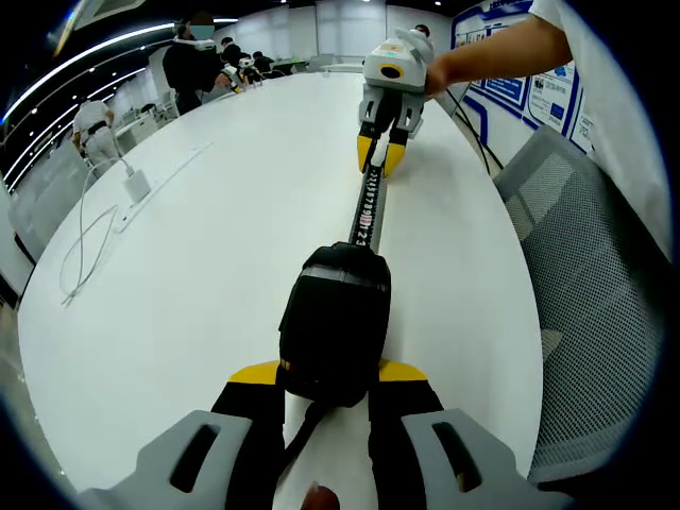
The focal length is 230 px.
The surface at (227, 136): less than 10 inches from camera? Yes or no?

No.

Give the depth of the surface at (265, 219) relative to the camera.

9.4 inches.

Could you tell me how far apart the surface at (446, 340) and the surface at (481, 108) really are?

135.9 inches.

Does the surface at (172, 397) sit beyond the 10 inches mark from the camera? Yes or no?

No.

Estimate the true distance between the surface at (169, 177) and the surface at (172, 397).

15.2 inches.

